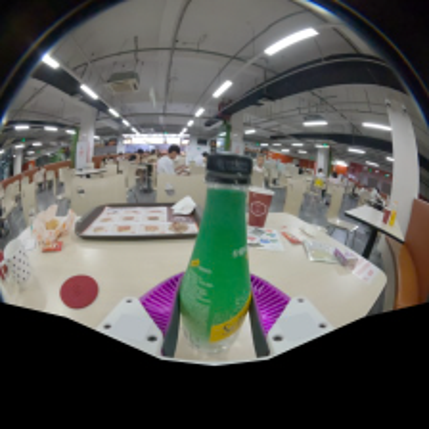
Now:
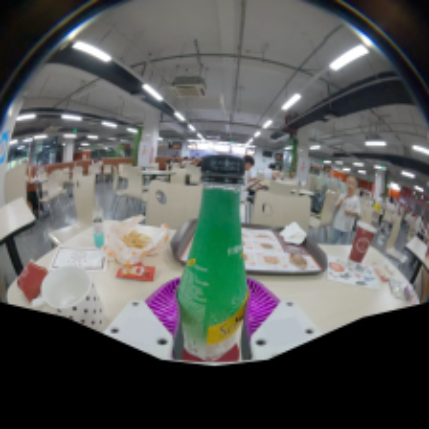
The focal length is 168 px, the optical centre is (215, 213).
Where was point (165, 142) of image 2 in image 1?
[102, 140]
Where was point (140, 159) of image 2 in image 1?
[78, 161]
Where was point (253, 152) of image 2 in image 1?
[188, 141]
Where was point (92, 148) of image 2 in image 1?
[37, 156]
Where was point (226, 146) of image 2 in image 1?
[161, 138]
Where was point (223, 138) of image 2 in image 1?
[157, 130]
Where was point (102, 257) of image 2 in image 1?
[35, 240]
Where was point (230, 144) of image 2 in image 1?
[165, 135]
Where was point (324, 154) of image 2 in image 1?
[260, 137]
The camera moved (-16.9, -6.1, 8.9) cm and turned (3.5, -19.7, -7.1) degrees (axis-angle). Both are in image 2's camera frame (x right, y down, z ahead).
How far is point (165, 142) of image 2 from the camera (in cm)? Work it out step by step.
Same point in image 1: (102, 140)
Lens distortion: too large to triangulate
Depth by eye ≈ 683.5 cm
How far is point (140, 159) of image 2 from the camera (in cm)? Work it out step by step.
Same point in image 1: (78, 161)
Lens distortion: too large to triangulate
Depth by eye ≈ 572.8 cm
